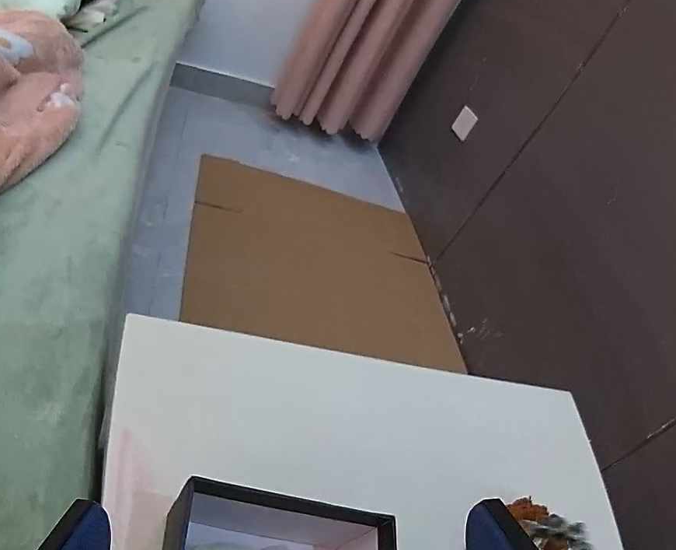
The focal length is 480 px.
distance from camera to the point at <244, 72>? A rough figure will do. 159 centimeters
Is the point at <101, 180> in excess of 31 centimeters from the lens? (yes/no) Yes
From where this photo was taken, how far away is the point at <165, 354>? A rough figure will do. 28 centimeters
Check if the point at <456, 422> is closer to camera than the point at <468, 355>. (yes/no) Yes
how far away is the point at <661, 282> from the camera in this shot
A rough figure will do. 71 centimeters
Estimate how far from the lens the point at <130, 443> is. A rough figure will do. 23 centimeters
